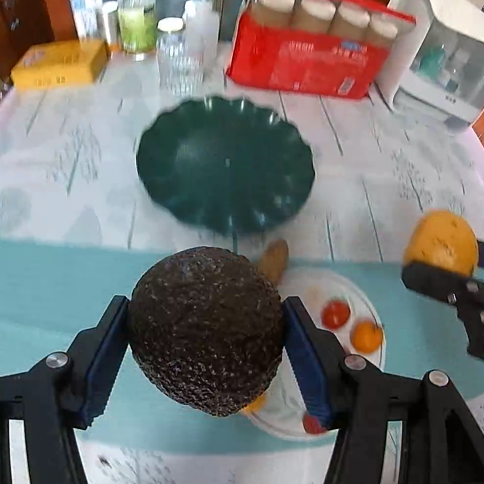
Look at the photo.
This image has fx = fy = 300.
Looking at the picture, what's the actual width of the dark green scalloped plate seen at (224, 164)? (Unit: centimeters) Something like 24.2cm.
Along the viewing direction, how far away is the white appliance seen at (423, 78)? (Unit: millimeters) I'd say 406mm.
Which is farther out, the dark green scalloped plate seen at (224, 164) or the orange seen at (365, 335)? That would be the dark green scalloped plate.
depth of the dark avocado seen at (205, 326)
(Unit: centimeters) Its depth is about 8.6cm.
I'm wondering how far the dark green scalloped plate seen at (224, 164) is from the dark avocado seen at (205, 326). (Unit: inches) I get 13.5in.
